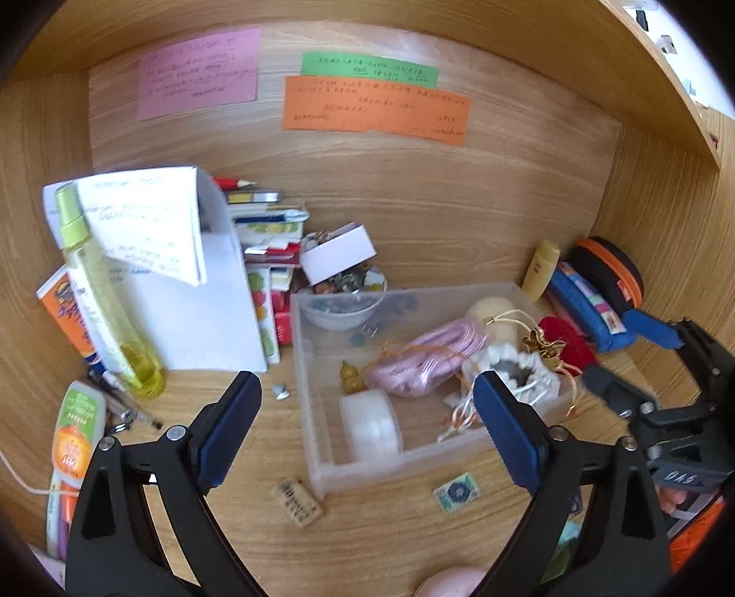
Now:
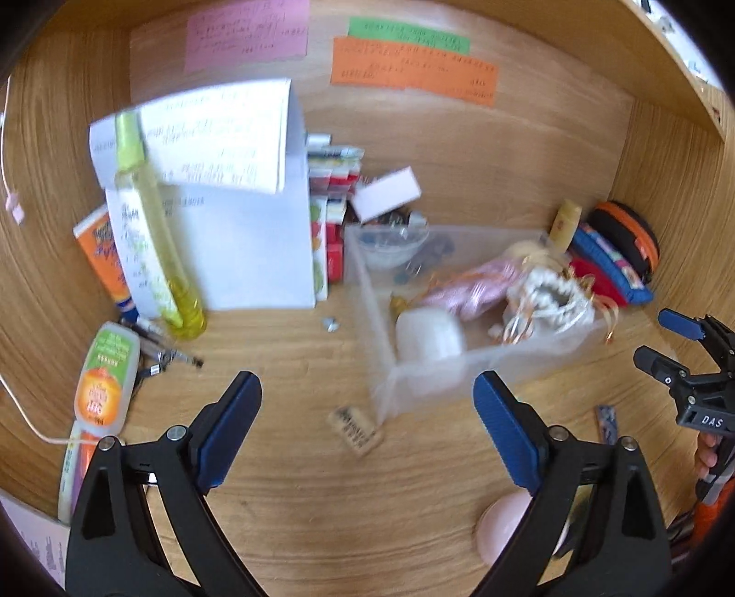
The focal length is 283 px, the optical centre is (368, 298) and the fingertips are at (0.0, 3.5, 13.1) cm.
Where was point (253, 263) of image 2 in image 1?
[202, 328]
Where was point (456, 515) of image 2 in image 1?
[395, 583]
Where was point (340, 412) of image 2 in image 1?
[283, 486]
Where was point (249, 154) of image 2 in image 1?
[170, 245]
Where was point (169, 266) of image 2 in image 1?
[122, 332]
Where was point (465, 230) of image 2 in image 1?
[424, 290]
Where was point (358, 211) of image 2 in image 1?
[309, 273]
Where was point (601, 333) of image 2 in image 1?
[563, 408]
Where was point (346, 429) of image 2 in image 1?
[288, 504]
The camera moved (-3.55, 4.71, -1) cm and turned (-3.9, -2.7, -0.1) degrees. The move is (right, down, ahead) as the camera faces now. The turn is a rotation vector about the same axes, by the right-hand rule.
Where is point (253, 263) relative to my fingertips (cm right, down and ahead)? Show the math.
Match in image 1: (202, 328)
Lens distortion: too large to triangulate
Depth ≈ 24.7 cm
Right of the camera ≈ -10.6 cm
Down from the camera ≈ -3.2 cm
From the fingertips = (right, down, depth) - fingertips = (-10.6, -3.2, 24.7) - (0.0, 3.5, 13.1) = (-10.6, -6.7, 11.6) cm
Is that point where the fingertips would close? no
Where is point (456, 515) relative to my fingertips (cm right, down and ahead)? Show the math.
Match in image 1: (395, 583)
Lens distortion: too large to triangulate
Depth ≈ 14.5 cm
Right of the camera ≈ 6.1 cm
Down from the camera ≈ 14.9 cm
From the fingertips = (right, down, depth) - fingertips = (6.1, 14.9, 14.5) - (0.0, 3.5, 13.1) = (6.1, 11.4, 1.4) cm
Is that point where the fingertips would close? no
